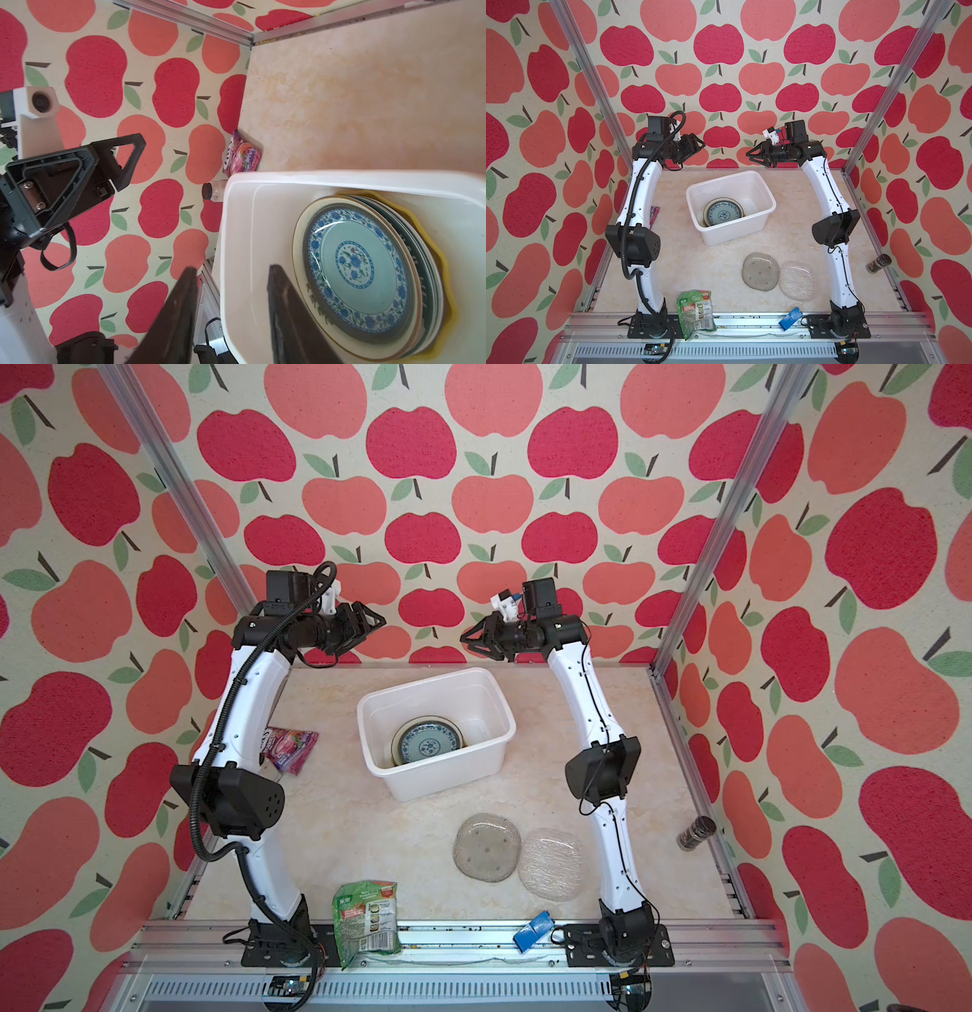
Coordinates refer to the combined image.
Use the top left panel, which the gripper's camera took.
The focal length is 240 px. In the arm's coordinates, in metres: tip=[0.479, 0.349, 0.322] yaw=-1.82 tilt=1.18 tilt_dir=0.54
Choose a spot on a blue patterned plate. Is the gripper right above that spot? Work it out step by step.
Blue patterned plate: pixel (360, 271)
Where the gripper would land: (484, 241)
Offset right in the image ≈ -0.108 m
Offset up in the image ≈ -0.041 m
Image right, in the arm's axes = (cos(yaw), sin(yaw)) = (cos(-1.82), sin(-1.82)) = (-0.247, -0.969)
Image up, in the arm's axes = (-sin(yaw), cos(yaw)) = (0.969, -0.247)
Move = offset right * image right + offset up * image up = -0.108 * (-0.247, -0.969) + (-0.041) * (0.969, -0.247) = (-0.013, 0.115) m
New position = tip + move = (0.479, 0.349) + (-0.013, 0.115) = (0.466, 0.464) m
Length of the move = sqrt((-0.013)^2 + 0.115^2) = 0.116 m
Lined up (within 0.02 m)? 0.116 >= 0.02, so no
